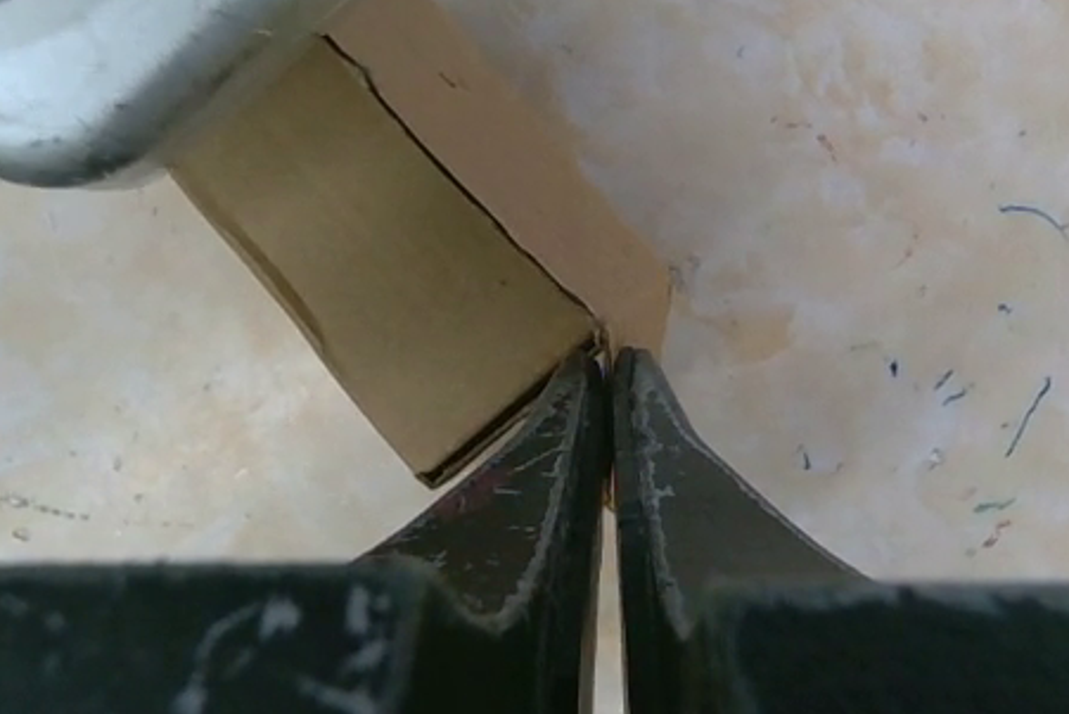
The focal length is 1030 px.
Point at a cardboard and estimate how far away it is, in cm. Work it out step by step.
Location: (432, 238)
Edge pixels: (310, 341), (550, 136)
Span in the image = √((550 − 310)² + (341 − 136)²) = 316 px
True span ≈ 5.4 cm
Depth = focal length × true span ÷ span in the image = 1030 × 5.4 ÷ 316 = 17.6 cm
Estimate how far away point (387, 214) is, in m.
0.166
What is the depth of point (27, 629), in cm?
3.3
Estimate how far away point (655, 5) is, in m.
0.283
